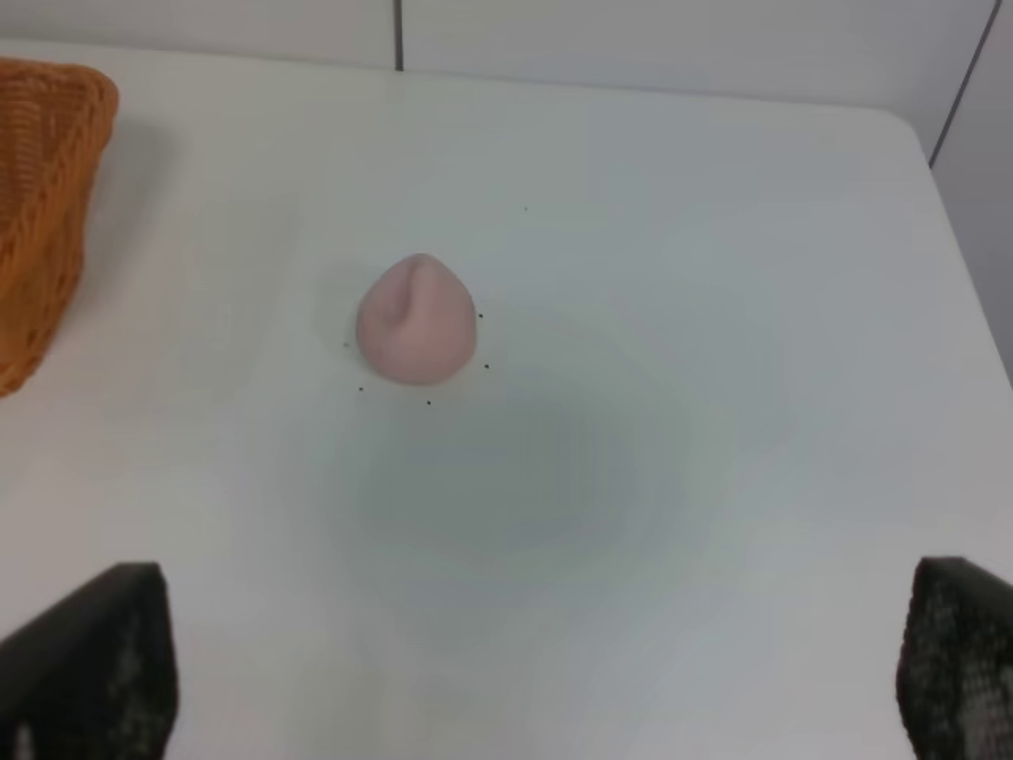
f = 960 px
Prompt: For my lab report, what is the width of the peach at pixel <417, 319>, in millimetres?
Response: About 64 millimetres.

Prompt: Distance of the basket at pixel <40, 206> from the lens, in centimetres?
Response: About 45.0 centimetres.

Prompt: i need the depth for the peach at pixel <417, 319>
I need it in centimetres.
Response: About 47.9 centimetres.

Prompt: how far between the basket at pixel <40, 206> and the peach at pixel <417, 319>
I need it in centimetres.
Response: About 18.0 centimetres.

